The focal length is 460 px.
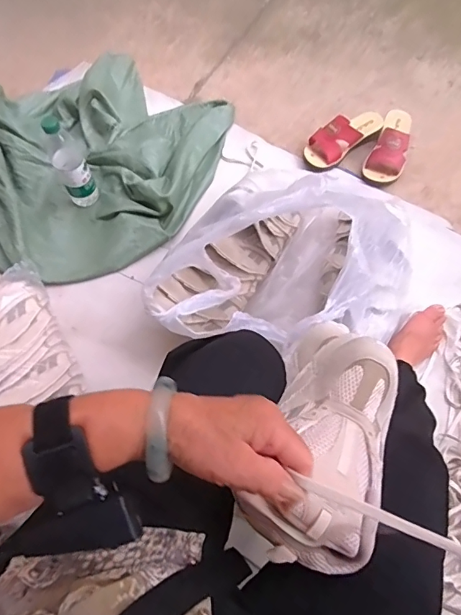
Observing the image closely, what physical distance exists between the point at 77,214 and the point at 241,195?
1.394 ft

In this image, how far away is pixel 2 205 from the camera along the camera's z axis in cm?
98.0

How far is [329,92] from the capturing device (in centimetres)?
121.9

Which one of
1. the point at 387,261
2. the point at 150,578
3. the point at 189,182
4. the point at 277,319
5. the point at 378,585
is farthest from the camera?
the point at 189,182

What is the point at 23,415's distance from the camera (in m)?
0.277

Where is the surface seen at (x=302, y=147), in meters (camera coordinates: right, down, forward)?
(0.173, -0.387, 1.104)

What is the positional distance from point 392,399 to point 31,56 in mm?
1353

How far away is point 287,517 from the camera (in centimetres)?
35.2

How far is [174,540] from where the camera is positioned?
0.387 metres

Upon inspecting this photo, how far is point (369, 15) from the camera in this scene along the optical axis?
1.382 metres

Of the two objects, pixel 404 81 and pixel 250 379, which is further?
pixel 404 81

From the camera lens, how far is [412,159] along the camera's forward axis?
1118 millimetres

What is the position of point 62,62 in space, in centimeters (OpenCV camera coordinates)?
(-45.8, -66.8, 124.4)

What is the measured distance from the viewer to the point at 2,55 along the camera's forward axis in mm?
1291

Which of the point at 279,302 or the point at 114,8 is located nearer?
the point at 279,302

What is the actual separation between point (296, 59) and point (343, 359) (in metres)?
1.111

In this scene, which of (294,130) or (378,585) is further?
(294,130)

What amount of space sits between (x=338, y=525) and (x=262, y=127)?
0.983m

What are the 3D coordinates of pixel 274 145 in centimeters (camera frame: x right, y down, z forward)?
(10.6, -39.4, 110.8)

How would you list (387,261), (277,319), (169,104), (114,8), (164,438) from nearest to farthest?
(164,438)
(387,261)
(277,319)
(169,104)
(114,8)

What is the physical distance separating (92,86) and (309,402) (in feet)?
3.203

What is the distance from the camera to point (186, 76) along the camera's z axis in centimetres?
122.5

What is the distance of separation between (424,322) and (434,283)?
0.440ft
